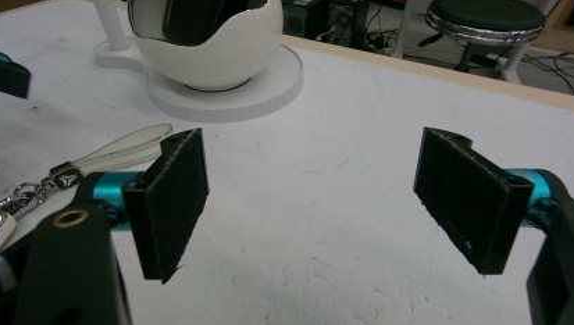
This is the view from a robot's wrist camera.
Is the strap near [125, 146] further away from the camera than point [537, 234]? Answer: yes
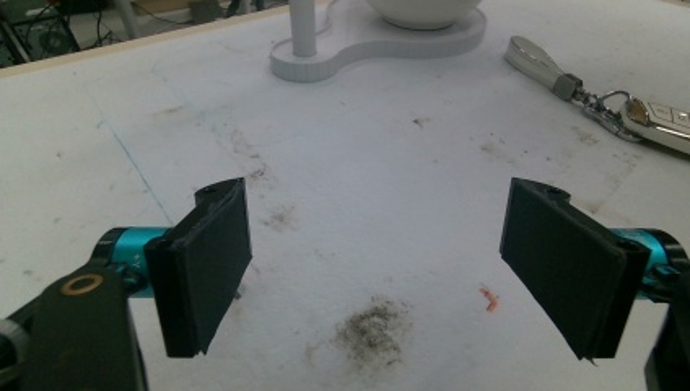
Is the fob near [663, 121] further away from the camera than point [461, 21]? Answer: no
